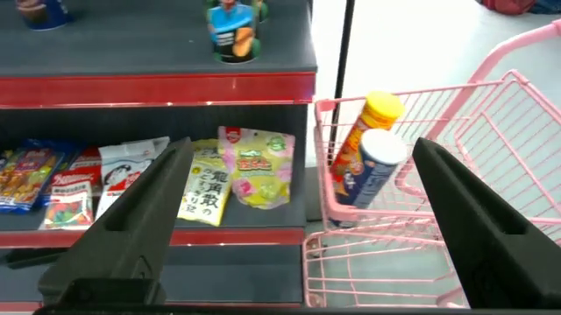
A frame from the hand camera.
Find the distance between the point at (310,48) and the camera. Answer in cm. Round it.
Approx. 39 cm.
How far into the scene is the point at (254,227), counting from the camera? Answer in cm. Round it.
Approx. 67 cm.
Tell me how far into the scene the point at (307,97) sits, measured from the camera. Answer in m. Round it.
Approx. 0.37 m.
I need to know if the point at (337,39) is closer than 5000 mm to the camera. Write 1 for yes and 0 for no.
1
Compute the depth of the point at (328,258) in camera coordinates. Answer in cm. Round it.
Approx. 103 cm.
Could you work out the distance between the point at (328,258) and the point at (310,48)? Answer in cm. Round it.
Approx. 82 cm.
